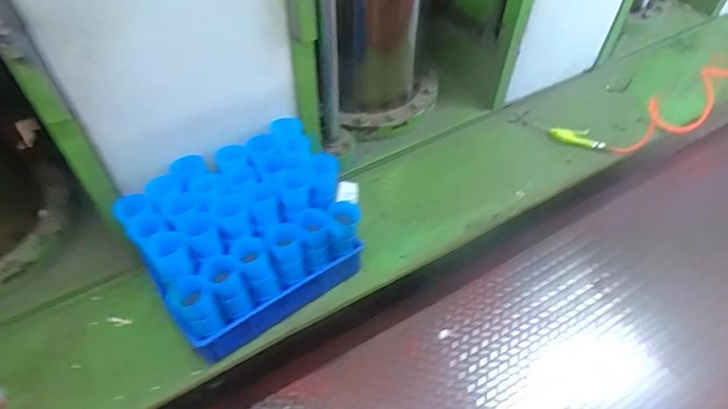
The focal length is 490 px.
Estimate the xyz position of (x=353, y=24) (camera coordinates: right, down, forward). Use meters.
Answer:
(-0.025, -0.444, 1.207)

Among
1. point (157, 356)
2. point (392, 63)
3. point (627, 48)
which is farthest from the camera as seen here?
point (627, 48)

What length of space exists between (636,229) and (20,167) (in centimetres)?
190.5

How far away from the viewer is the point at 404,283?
158.8 centimetres

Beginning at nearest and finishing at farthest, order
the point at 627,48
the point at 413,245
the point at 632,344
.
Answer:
1. the point at 413,245
2. the point at 632,344
3. the point at 627,48

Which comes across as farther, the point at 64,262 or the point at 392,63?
the point at 392,63

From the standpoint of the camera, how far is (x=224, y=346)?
1010mm

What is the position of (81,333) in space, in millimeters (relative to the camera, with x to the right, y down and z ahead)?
(-599, 274, 1034)

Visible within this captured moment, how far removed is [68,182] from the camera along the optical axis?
1.223m

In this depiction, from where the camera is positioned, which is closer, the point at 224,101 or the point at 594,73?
the point at 224,101

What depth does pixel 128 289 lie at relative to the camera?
1096 millimetres

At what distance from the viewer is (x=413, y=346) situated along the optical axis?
146.2 cm

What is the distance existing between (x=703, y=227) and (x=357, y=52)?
1.381 meters

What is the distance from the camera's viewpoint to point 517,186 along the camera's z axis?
4.543 ft

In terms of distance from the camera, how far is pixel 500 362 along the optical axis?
1.451 meters

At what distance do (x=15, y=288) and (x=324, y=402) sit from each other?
0.801m

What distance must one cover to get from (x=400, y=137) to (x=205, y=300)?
0.728 m

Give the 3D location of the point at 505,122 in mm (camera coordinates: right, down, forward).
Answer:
(425, -245, 1462)

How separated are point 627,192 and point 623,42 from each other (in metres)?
0.570

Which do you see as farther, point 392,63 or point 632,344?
point 632,344

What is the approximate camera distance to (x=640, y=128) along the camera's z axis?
57.02 inches

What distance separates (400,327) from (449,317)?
6.19 inches

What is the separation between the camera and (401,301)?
1552 mm
